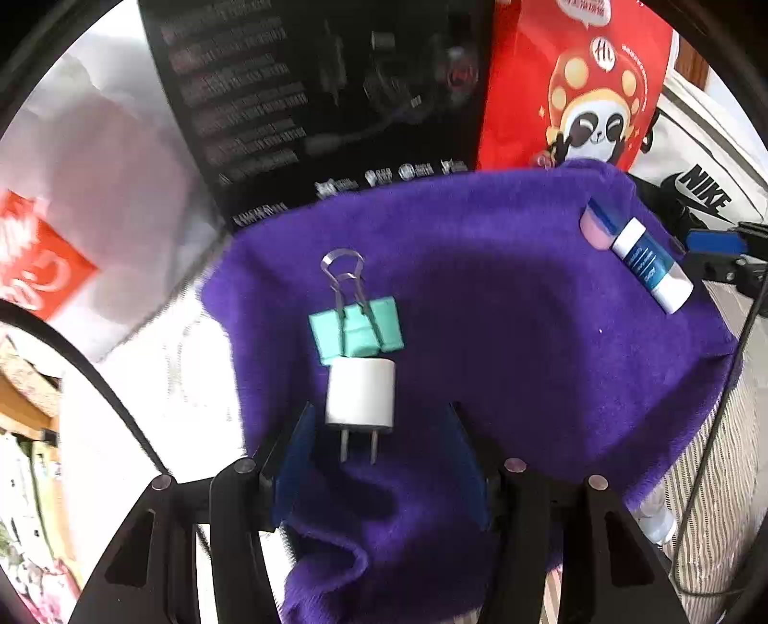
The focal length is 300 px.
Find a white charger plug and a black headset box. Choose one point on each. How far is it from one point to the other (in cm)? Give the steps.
White charger plug: at (361, 399), depth: about 11.4 cm
Black headset box: at (312, 96), depth: about 13.0 cm
Offset in the image plane: about 16.9 cm
Depth offset = 13.0 - 11.4 = 1.6 cm
Distance = sqrt(offset in the image plane^2 + depth offset^2) = sqrt(16.9^2 + 1.6^2) = 17.0 cm
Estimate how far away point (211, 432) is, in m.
0.139
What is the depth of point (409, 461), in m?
0.124
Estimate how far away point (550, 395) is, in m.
0.133
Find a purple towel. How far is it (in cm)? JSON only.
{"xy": [480, 312], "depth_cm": 15.7}
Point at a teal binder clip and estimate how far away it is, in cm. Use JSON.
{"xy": [358, 331], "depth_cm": 14.0}
